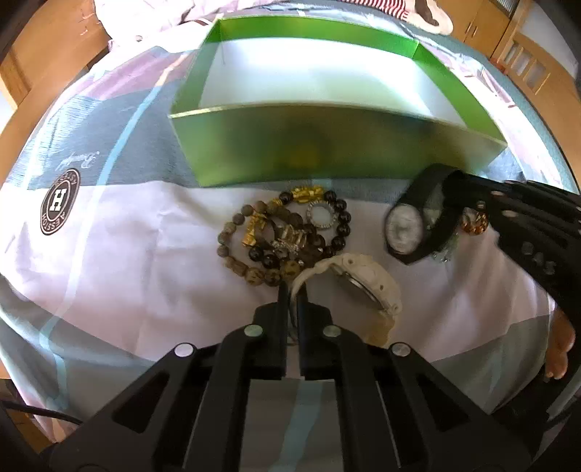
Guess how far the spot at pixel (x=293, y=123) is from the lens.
about 11.0 centimetres
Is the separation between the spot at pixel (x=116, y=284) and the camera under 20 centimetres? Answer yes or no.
yes
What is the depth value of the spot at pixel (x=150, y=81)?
about 21.1 centimetres
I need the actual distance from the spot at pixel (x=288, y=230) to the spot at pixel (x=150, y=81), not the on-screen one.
about 29.1 centimetres
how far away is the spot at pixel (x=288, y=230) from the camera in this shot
about 14.1 centimetres
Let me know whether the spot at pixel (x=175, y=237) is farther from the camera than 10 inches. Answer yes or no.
no
